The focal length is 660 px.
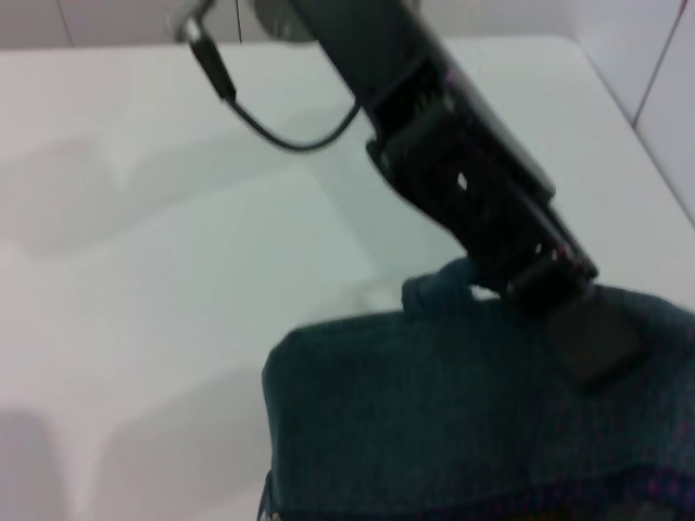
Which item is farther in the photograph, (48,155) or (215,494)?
(48,155)

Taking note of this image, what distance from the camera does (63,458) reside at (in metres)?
0.38

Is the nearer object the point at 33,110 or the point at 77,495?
the point at 77,495

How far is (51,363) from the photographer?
42.0 centimetres

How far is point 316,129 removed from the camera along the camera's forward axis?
593 mm

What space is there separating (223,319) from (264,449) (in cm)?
10.0

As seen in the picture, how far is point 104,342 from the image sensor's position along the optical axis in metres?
0.43

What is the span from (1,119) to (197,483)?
372 millimetres

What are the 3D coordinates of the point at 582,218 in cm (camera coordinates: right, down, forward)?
(18.9, -3.6, 55.0)

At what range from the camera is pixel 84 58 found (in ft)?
2.06

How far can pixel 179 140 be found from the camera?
56.6cm

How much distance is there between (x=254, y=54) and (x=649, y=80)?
1.213ft

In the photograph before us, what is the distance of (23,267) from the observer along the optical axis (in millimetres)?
466

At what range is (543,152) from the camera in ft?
1.97

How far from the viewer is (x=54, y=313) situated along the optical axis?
0.44 meters

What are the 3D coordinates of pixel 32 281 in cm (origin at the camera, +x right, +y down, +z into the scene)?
(-22.3, 1.3, 45.9)

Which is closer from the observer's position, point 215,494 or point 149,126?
point 215,494

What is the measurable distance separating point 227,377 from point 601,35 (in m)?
0.49

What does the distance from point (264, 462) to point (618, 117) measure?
18.53 inches

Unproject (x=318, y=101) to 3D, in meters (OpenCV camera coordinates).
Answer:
(-0.034, -0.152, 0.620)

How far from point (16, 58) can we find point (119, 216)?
0.777 ft
